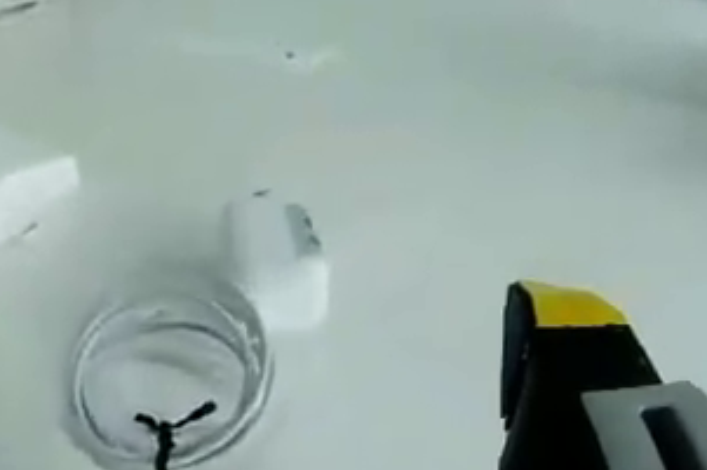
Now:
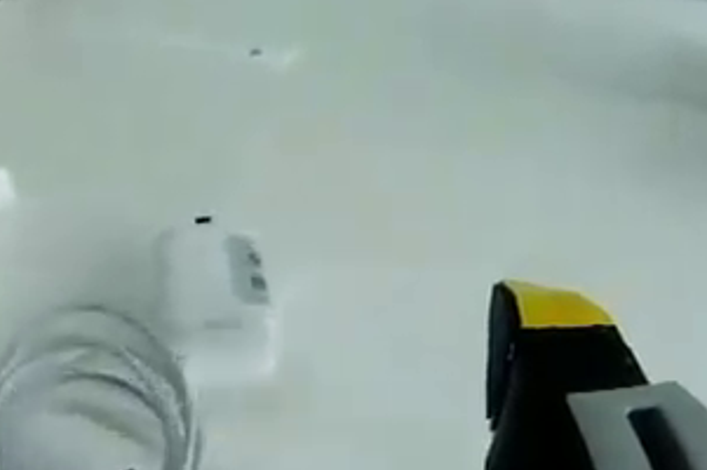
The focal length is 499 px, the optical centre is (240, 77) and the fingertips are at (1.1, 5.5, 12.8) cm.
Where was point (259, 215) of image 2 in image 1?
[305, 193]
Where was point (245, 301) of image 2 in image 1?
[306, 256]
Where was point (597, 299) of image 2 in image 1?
[610, 298]
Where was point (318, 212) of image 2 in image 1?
[356, 192]
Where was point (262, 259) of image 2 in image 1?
[315, 225]
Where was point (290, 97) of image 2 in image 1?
[322, 96]
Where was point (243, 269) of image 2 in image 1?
[301, 231]
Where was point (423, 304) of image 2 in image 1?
[451, 268]
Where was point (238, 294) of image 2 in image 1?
[299, 251]
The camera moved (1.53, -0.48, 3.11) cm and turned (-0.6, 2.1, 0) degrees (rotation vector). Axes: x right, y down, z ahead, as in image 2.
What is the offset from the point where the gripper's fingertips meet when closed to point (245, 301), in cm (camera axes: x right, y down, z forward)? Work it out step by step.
Same point in image 1: (306, 256)
Lens distortion: too large to triangulate
Estimated depth ~ 13.5 cm
Right of the camera ~ 0.1 cm
Down from the camera ~ 6.5 cm
Offset = (right, down, depth) - fingertips = (0.1, 6.5, 13.5) - (1.1, 5.5, 12.8) = (-1.0, 1.0, 0.7) cm
Is that point where the fingertips would close? maybe
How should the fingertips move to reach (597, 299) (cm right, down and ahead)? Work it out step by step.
Same point in image 1: (610, 298)
Lens distortion: too large to triangulate
Estimated depth ~ 14.5 cm
Right of the camera ~ 14.1 cm
Down from the camera ~ 8.8 cm
Offset = (right, down, depth) - fingertips = (14.1, 8.8, 14.5) - (1.1, 5.5, 12.8) = (13.0, 3.3, 1.7) cm
Is that point where the fingertips would close? no
